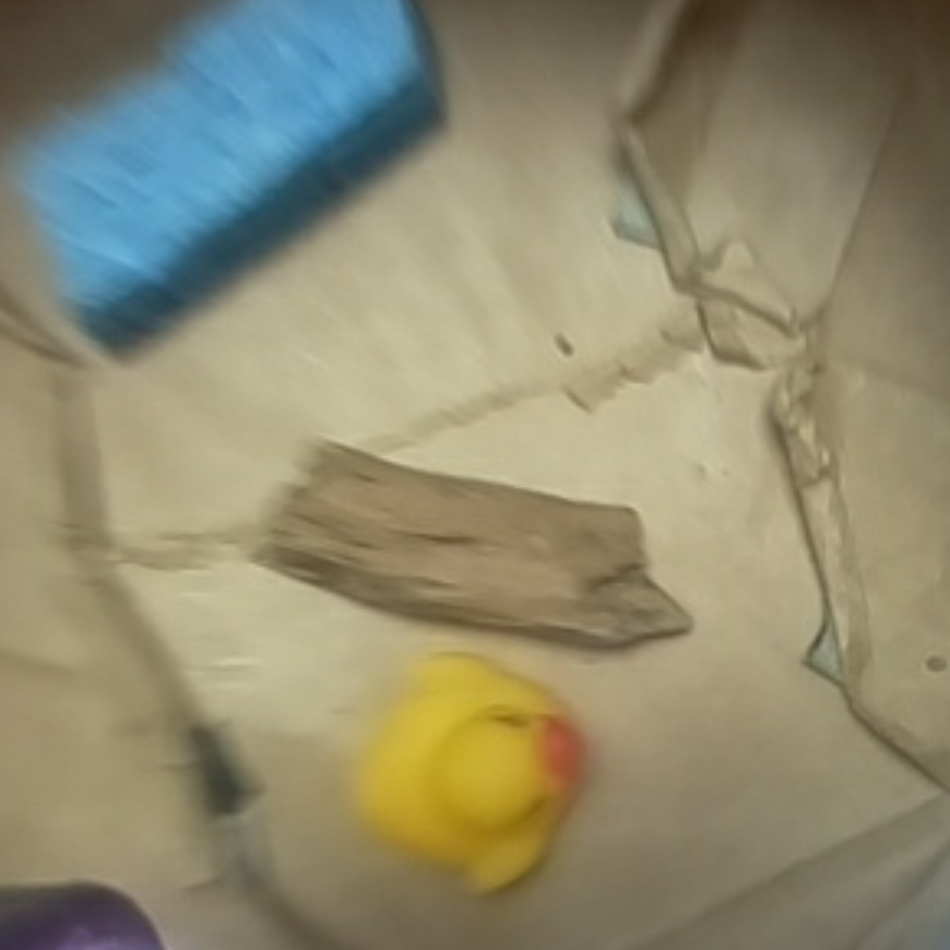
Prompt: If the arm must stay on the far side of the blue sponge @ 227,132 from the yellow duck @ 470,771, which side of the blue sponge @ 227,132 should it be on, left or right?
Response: left

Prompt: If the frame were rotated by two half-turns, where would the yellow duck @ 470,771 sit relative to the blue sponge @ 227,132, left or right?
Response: right

